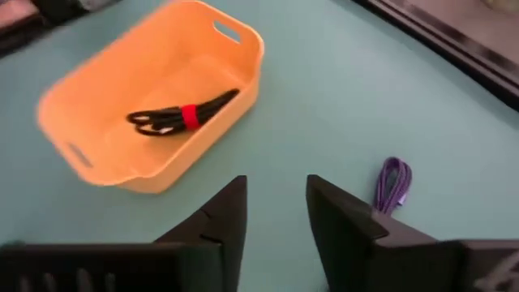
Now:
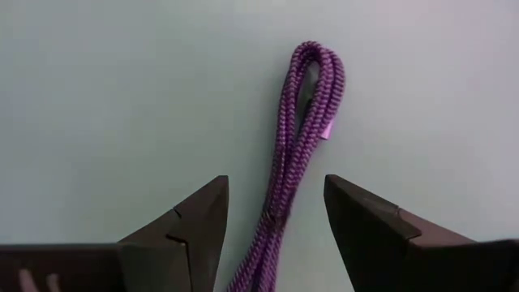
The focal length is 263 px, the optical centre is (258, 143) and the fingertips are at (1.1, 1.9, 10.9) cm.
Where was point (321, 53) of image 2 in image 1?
[399, 162]
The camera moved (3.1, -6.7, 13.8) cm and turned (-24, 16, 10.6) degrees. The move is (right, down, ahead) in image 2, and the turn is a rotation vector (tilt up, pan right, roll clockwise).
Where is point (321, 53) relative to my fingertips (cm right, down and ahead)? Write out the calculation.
Same point in image 1: (399, 162)
Lens distortion: small, but the shift is too small to rely on once the turn is undone
Depth ≈ 12.0 cm
Right of the camera = (x − centre x) × depth ÷ focal length = (321 − 258) × 12.0 ÷ 263 = 2.9 cm
Down from the camera = (y − centre y) × depth ÷ focal length = (53 − 143) × 12.0 ÷ 263 = -4.1 cm
Offset = (right, down, depth) − fingertips = (2.9, -4.1, 12.0) − (1.1, 1.9, 10.9) = (1.8, -6.0, 1.1) cm
Between the fingers? no
